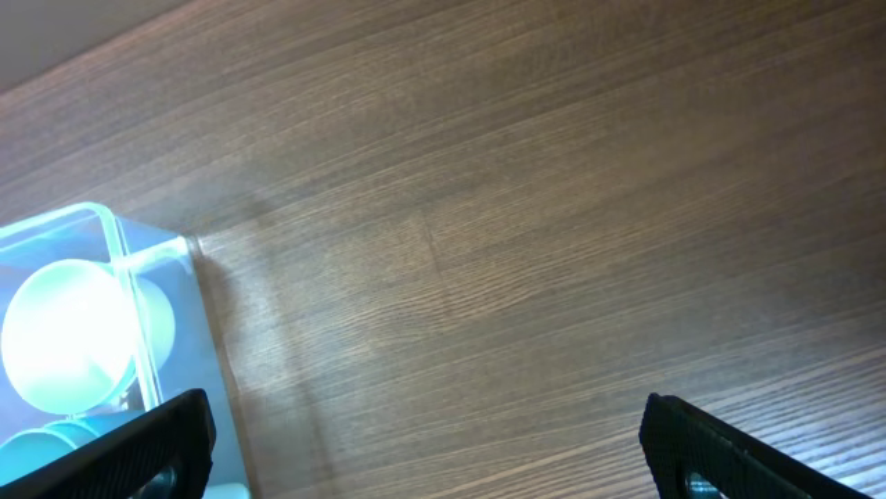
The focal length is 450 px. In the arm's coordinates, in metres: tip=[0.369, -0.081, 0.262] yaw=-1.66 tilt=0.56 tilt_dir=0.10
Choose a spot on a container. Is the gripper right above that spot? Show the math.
Container: pixel (108, 348)
Going straight down, the gripper lands at: (480, 329)
Offset right in the picture ≈ -0.324 m
Offset up in the picture ≈ -0.021 m
Picture right, in the arm's axes = (cos(yaw), sin(yaw)) = (cos(-1.66), sin(-1.66)) = (-0.089, -0.996)
Picture up, in the arm's axes = (-sin(yaw), cos(yaw)) = (0.996, -0.089)
Move = offset right × picture right + offset up × picture up = -0.324 × (-0.089, -0.996) + (-0.021) × (0.996, -0.089) = (0.008, 0.325) m
Goal = tip + move = (0.369, -0.081) + (0.008, 0.325) = (0.377, 0.244) m
Distance to move = √(0.008² + 0.325²) = 0.325 m
Lined up (within 0.02 m)? 0.325 ≥ 0.02, so no
